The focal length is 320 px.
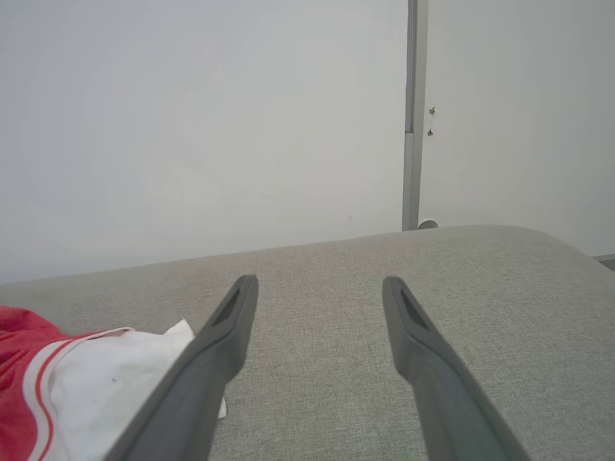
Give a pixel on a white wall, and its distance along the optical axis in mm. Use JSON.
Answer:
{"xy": [163, 129], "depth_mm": 489}

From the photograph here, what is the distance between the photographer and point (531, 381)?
0.201 m

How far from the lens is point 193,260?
41.6 centimetres

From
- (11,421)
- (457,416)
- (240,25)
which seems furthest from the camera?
(240,25)

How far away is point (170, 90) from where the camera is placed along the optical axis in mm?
467

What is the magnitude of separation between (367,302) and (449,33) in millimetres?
481

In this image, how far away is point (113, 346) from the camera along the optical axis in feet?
0.678

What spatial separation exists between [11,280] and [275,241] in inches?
19.36

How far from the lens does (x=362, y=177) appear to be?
551mm

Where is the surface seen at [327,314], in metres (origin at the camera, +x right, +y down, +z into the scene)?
(0.018, 0.072, 0.276)

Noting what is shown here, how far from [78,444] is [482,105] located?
688 millimetres

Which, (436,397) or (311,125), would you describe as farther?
(311,125)

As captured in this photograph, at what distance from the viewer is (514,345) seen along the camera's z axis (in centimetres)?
22.8

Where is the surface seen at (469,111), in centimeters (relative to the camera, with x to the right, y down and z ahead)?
(29.6, -21.6, 56.8)

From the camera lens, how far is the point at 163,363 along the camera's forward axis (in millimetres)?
204

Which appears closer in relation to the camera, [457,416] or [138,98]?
[457,416]

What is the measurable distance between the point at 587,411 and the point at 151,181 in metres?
0.574

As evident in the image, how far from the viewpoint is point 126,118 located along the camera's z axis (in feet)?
1.570
